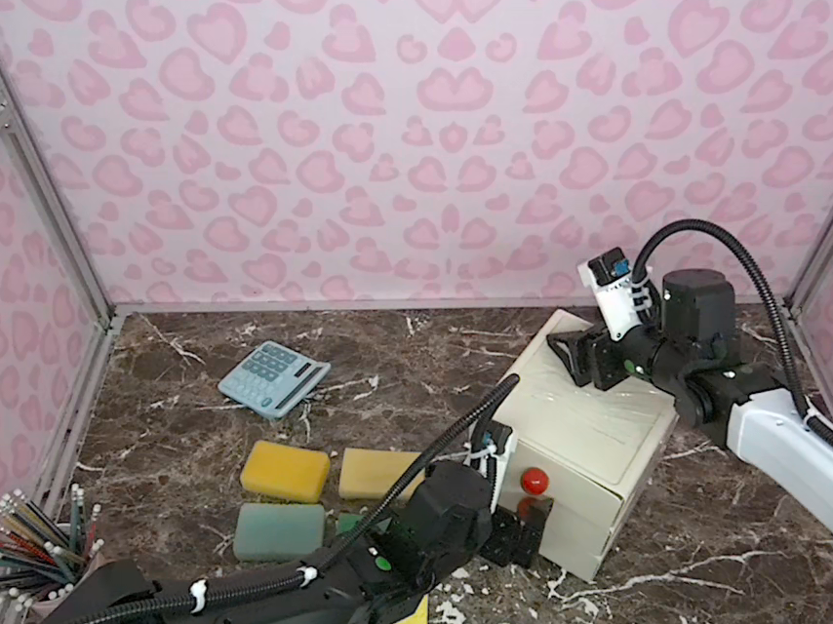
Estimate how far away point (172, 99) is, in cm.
99.0
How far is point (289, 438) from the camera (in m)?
1.065
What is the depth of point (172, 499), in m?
1.007
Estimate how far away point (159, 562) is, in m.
0.947
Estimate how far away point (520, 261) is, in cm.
121.0
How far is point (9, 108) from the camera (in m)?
0.959
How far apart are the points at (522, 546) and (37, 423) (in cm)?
76.5
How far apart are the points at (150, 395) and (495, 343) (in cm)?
54.9
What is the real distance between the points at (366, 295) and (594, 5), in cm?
57.3
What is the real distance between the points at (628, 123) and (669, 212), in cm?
18.3
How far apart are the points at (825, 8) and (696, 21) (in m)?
0.154
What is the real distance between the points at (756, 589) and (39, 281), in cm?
108.9
